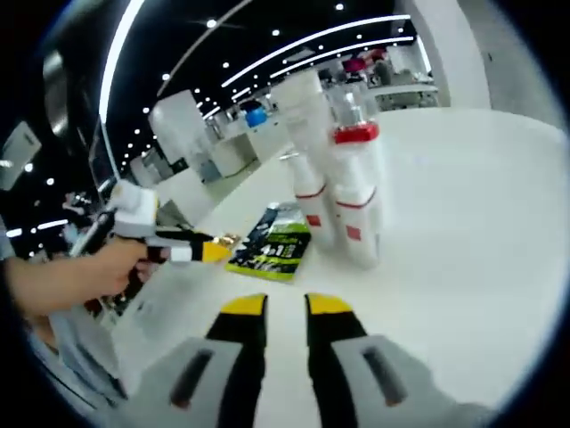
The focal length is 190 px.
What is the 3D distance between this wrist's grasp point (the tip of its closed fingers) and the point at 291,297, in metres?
0.068

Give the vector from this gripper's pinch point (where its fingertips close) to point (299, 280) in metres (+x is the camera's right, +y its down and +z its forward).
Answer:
(0.004, 0.022, 0.073)

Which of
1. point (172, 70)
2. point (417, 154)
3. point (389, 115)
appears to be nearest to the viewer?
point (417, 154)

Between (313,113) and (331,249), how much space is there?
15.1cm

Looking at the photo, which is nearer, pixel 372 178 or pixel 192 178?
pixel 372 178

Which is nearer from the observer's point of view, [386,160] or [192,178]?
[386,160]

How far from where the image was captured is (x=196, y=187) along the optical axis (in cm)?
183.8

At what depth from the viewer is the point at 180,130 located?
3491 millimetres

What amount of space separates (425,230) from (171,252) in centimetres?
33.0

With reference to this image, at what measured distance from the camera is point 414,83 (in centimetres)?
221.9

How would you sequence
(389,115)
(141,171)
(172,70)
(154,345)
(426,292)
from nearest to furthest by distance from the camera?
(426,292) < (154,345) < (389,115) < (172,70) < (141,171)

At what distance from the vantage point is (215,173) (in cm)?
386.1

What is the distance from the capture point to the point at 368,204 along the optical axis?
0.445 ft

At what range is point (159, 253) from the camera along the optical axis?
0.210m

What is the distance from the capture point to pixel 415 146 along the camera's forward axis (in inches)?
13.33

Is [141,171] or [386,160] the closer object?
[386,160]

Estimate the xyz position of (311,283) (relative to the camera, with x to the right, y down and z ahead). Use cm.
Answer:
(2.7, 7.8, 19.1)

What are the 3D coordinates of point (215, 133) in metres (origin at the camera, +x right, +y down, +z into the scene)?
(-1.536, -1.699, 3.583)

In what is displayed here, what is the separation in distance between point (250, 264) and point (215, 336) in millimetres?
187

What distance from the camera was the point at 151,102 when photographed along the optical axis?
10.011 feet

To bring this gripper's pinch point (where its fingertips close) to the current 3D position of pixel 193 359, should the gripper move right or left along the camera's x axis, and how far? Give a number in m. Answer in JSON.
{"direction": "left", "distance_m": 0.045}

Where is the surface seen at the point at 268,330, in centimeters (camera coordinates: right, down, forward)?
(-1.8, 12.0, 16.1)

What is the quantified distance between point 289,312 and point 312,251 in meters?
0.085

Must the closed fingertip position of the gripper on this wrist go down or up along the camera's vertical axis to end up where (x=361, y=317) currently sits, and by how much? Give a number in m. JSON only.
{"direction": "down", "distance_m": 0.039}

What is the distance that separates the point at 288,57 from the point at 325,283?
6317mm

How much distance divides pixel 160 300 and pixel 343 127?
37.7cm

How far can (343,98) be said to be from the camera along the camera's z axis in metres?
0.124
